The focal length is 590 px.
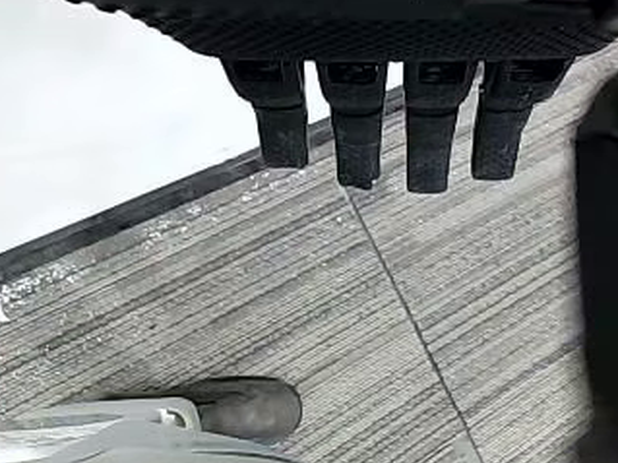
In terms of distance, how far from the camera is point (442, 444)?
23.46 inches

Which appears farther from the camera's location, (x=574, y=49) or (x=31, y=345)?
(x=31, y=345)

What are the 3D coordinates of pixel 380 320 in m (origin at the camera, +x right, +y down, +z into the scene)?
(0.073, 0.089, 0.597)

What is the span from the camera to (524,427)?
606 mm

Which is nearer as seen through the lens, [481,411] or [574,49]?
[574,49]

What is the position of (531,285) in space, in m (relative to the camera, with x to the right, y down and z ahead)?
(0.240, 0.060, 0.614)

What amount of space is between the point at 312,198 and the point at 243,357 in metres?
0.165

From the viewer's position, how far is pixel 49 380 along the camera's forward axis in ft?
1.885

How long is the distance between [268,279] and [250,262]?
24 mm

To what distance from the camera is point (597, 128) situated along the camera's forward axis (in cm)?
5.9

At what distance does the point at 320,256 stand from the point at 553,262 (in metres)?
0.256

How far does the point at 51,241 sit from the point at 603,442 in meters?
0.568

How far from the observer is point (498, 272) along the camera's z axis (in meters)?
0.610

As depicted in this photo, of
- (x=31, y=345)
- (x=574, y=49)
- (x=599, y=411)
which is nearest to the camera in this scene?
(x=574, y=49)

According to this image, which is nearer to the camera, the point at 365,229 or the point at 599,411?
the point at 599,411

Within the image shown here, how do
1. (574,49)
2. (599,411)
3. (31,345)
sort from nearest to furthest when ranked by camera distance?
1. (574,49)
2. (599,411)
3. (31,345)

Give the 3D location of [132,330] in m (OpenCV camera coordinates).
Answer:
(-0.157, 0.088, 0.588)

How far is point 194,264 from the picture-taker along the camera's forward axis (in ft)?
1.945

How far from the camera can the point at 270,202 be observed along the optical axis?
1.959 ft

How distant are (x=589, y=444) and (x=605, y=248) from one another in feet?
0.098

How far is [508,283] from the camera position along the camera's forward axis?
2.004 ft

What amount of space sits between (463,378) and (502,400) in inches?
1.89

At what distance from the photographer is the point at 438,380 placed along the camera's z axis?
59.8 centimetres
